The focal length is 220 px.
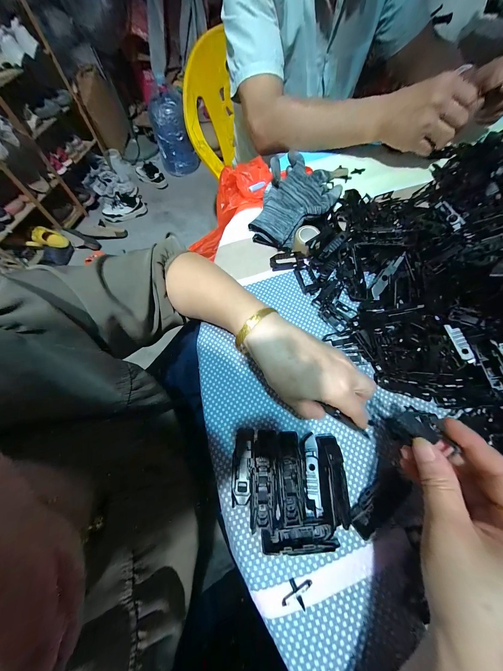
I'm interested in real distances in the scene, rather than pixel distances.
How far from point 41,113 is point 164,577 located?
7.885 feet

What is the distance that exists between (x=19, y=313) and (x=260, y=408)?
0.217 m

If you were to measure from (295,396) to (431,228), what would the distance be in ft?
0.879

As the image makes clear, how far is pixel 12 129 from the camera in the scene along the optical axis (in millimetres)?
1200

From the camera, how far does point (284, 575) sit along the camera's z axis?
7.62 inches

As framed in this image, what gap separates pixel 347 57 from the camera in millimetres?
559

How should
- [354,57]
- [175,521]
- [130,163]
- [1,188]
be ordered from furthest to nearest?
[130,163] → [1,188] → [354,57] → [175,521]

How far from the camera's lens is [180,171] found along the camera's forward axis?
1.831m

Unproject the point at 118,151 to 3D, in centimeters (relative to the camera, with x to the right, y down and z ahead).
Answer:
(-119.7, -165.8, 201.3)

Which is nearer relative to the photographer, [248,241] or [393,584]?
[393,584]

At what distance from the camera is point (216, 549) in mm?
356

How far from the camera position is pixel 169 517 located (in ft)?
0.786

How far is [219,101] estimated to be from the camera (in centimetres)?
89.7

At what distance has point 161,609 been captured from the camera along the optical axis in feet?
0.631

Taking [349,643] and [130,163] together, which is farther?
[130,163]

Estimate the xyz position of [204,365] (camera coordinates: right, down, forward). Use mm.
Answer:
(-58, 36, 275)

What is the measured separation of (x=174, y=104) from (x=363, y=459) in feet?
7.163

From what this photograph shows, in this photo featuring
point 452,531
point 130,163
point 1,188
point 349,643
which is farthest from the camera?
point 130,163

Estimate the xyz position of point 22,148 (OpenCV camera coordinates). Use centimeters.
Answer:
(-129.3, -105.3, 125.8)

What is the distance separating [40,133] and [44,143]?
7.3 centimetres

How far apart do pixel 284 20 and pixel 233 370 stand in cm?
70.7

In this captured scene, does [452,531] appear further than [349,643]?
No

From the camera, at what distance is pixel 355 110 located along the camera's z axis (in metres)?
0.378
